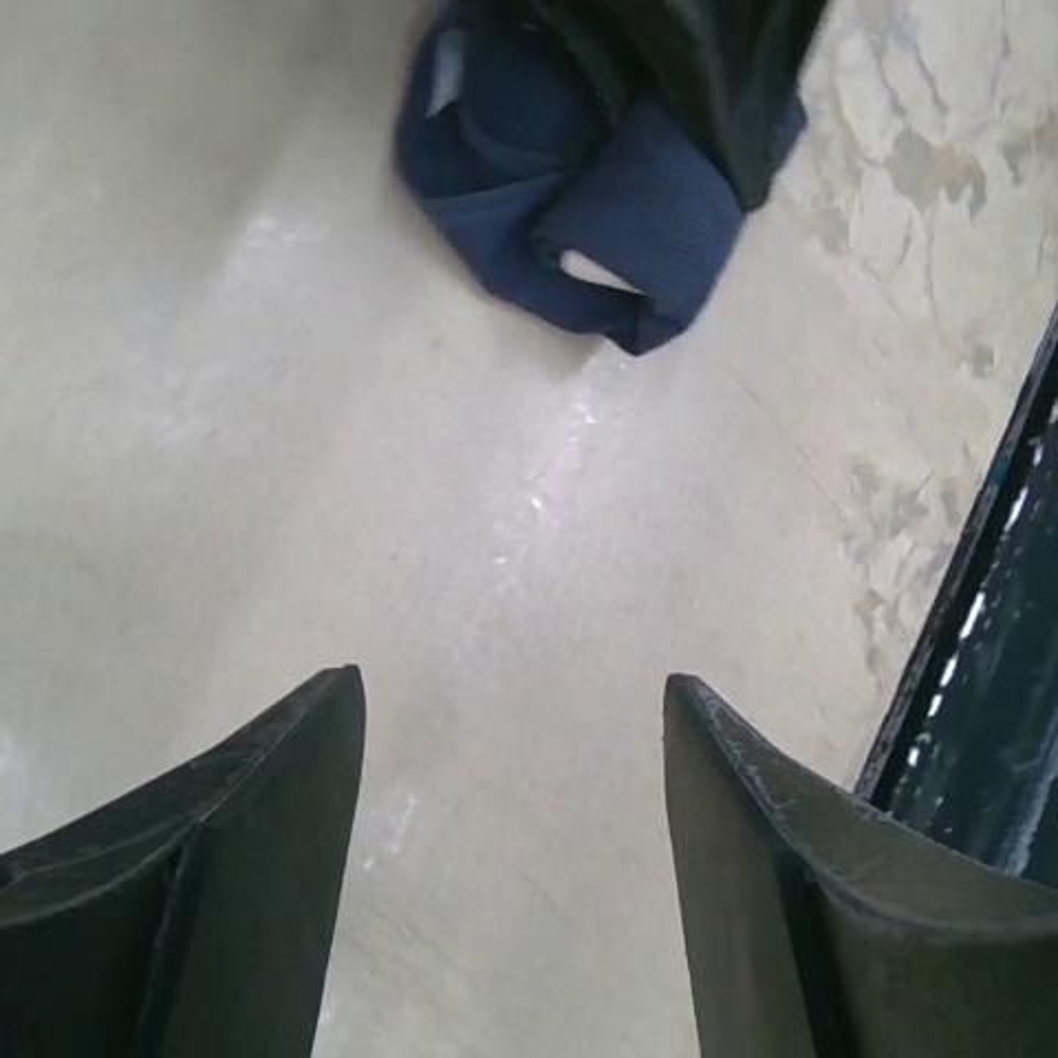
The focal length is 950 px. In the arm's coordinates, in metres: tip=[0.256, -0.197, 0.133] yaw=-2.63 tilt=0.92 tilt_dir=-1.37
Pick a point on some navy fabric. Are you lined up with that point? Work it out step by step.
Navy fabric: at (536, 186)
Going straight down, the gripper lands at: (357, 628)
Error right in the image ≈ 0.041 m
Error up in the image ≈ 0.120 m
Image right, in the arm's axes = (cos(yaw), sin(yaw)) = (cos(-2.63), sin(-2.63)) = (-0.872, -0.490)
Image up, in the arm's axes = (-sin(yaw), cos(yaw)) = (0.490, -0.872)
Move = error right × image right + error up × image up = 0.041 × (-0.872, -0.490) + 0.120 × (0.490, -0.872) = (0.023, -0.125) m
Target = tip + move = (0.256, -0.197) + (0.023, -0.125) = (0.279, -0.322) m
Length of the move = √(0.023² + (-0.125)²) = 0.127 m
Lined up (within 0.02 m)? 0.127 ≥ 0.02, so no
